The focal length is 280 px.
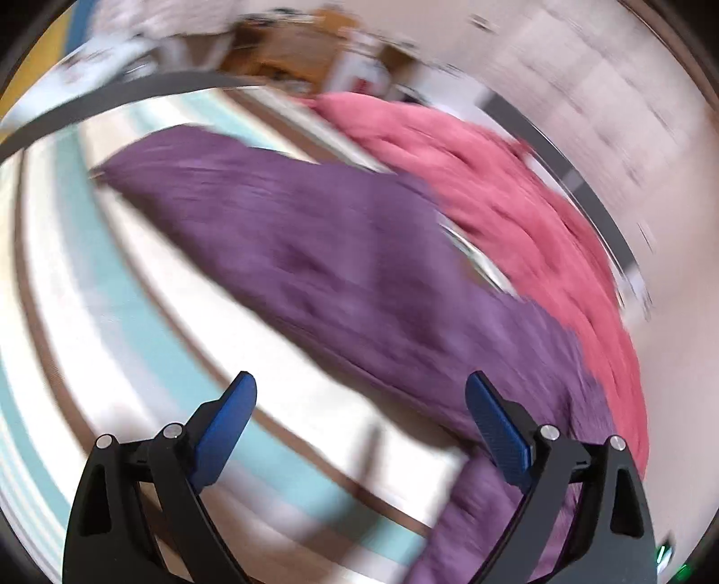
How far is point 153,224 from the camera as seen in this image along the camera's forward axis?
0.463 feet

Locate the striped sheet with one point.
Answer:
[113,315]

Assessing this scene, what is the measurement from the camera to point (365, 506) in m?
0.117

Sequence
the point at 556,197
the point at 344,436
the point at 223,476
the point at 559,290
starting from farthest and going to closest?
the point at 556,197 > the point at 559,290 > the point at 344,436 > the point at 223,476

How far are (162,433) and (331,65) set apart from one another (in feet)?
5.989

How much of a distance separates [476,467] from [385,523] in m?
0.065

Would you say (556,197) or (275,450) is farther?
(556,197)

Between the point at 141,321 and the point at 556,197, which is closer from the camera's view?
the point at 141,321

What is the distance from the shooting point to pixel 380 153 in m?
0.372

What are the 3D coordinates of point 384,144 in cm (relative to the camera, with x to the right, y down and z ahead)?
(3.9, -24.1, 37.4)

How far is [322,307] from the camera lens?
149 millimetres

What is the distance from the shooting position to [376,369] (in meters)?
0.145

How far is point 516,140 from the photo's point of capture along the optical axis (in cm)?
131.6

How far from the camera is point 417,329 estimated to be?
14.8 centimetres

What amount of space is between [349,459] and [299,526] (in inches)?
1.81

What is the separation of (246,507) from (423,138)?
1.699 feet

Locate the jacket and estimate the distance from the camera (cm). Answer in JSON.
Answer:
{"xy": [324, 261], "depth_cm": 15.5}

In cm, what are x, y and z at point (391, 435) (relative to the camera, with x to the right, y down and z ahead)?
(1.9, 7.7, 14.6)

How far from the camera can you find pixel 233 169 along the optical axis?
0.550 feet
